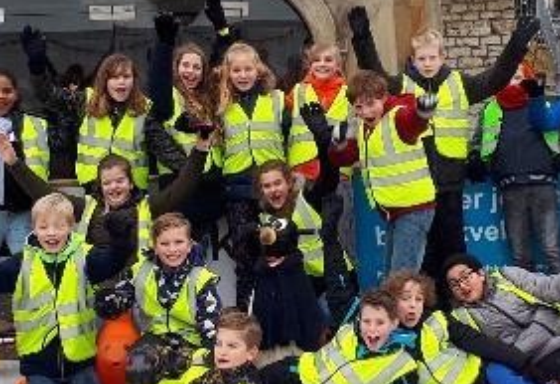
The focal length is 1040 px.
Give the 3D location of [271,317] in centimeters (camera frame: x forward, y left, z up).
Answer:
(545, 5, -65)

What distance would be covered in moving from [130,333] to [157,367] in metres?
0.43

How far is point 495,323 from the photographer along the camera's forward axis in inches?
198

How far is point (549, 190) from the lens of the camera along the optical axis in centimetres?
619

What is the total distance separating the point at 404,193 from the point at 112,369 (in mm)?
1789

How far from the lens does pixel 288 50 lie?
11.0 meters

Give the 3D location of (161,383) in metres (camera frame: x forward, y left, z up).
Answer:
(4.54, 0.51, -0.83)

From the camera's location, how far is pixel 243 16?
10.8m

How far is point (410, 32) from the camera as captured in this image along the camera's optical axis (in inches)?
369

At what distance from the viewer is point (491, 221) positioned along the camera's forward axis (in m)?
6.58

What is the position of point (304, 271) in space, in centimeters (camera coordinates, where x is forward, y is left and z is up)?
(555, -13, -42)

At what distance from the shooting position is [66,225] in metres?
4.84

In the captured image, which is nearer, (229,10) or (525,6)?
(229,10)

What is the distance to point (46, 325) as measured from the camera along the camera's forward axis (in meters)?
4.90

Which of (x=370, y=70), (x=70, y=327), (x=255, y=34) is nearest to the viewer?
(x=70, y=327)

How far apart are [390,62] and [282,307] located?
4420mm

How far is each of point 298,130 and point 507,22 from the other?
335 inches

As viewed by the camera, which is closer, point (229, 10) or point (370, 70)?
point (370, 70)

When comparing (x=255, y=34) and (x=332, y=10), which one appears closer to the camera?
(x=332, y=10)

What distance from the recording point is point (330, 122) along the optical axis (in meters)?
5.81

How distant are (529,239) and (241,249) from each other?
191 cm

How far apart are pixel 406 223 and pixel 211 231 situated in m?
1.12

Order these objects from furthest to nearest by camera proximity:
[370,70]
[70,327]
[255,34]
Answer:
[255,34], [370,70], [70,327]
